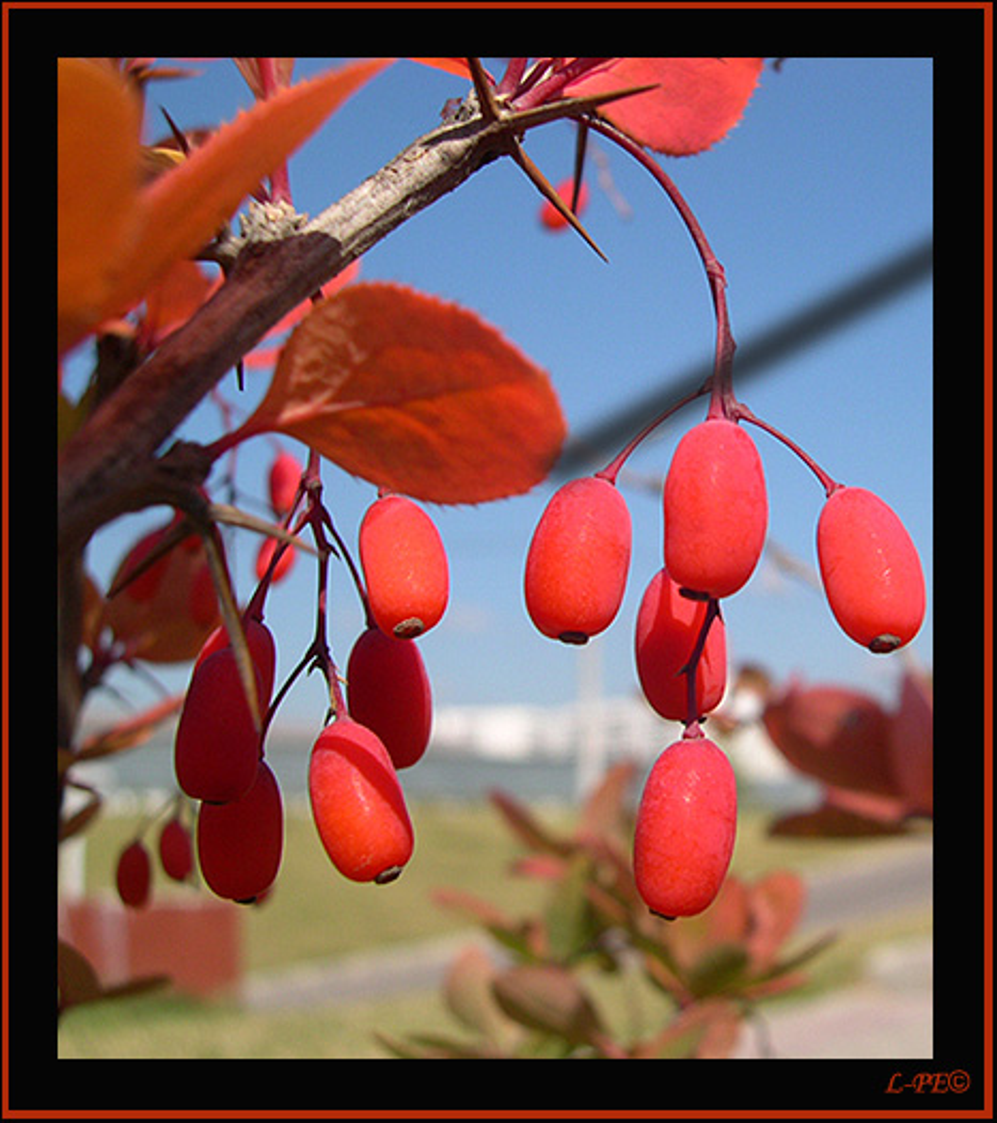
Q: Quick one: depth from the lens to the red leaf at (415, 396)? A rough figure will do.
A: 10 centimetres.
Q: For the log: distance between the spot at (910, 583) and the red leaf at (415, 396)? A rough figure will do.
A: 3 centimetres.
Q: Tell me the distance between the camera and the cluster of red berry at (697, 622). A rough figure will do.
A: 12 centimetres.
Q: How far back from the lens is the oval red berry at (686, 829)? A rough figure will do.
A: 11 centimetres.
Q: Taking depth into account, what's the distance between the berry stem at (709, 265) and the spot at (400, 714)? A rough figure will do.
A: 4 centimetres.
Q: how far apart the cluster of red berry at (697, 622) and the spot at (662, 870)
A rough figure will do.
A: 2 centimetres.
